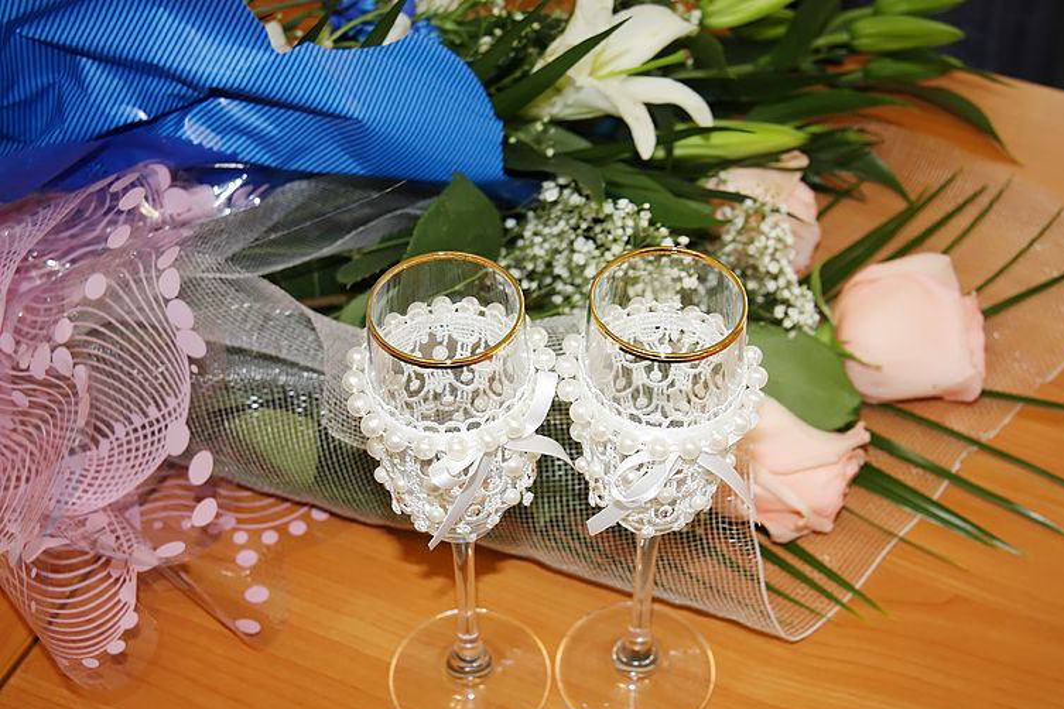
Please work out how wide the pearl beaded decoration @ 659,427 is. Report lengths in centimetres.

Around 6.9 cm

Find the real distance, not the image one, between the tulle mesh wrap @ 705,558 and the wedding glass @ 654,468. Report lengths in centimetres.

Around 13.7 cm

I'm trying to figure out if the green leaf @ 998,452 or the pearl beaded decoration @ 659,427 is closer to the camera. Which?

The pearl beaded decoration

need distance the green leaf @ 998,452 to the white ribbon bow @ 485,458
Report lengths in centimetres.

Around 30.0 cm

